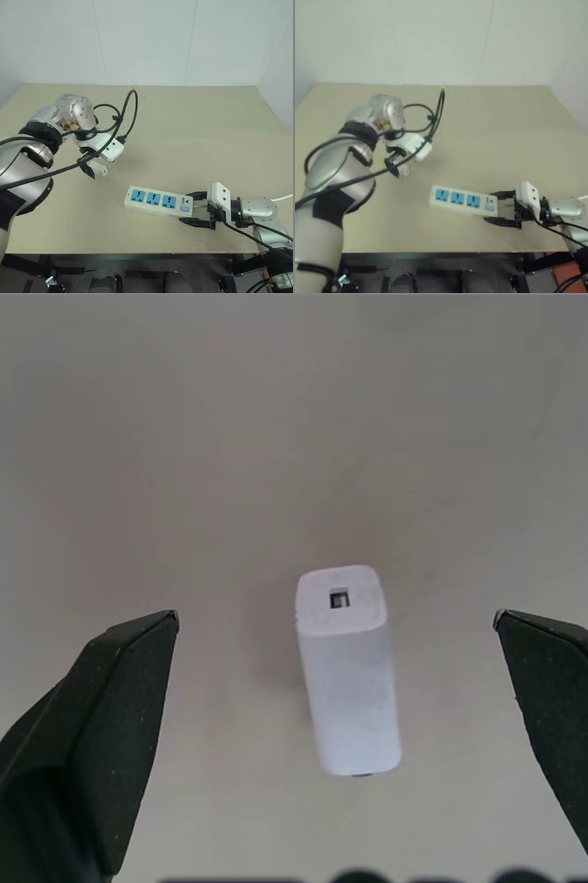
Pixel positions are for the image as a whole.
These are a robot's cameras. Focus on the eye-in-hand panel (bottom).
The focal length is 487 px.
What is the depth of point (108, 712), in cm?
6.7
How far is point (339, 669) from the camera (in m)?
0.107
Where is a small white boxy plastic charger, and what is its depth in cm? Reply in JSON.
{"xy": [348, 669], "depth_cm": 10.7}
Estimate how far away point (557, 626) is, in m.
0.085
